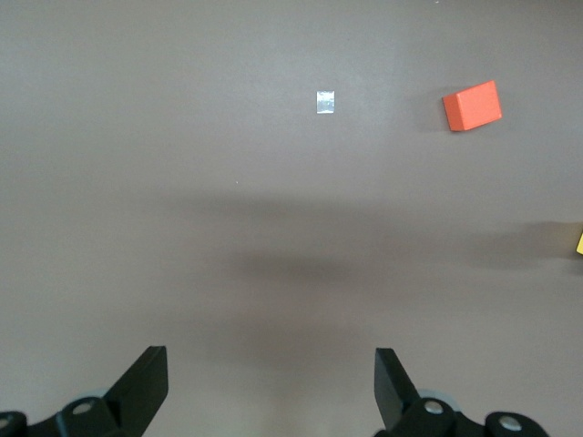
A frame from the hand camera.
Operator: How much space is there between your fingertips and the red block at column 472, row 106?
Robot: roughly 16.6 inches
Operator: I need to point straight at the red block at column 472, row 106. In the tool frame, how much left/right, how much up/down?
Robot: right by 9.3 inches / up by 7.2 inches
